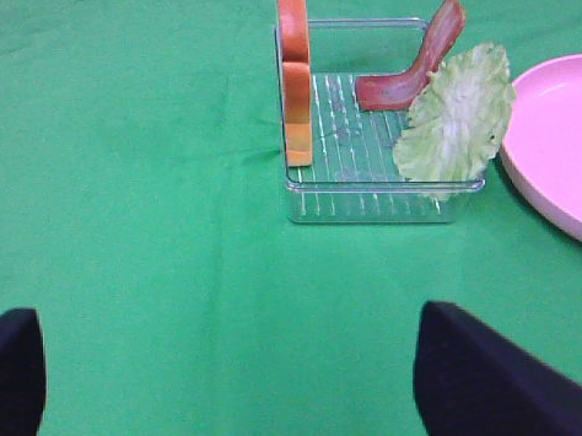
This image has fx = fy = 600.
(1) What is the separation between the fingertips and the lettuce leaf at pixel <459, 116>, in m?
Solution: 0.372
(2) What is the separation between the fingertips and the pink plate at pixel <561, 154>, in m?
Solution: 0.447
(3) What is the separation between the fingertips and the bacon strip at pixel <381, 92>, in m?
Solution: 0.446
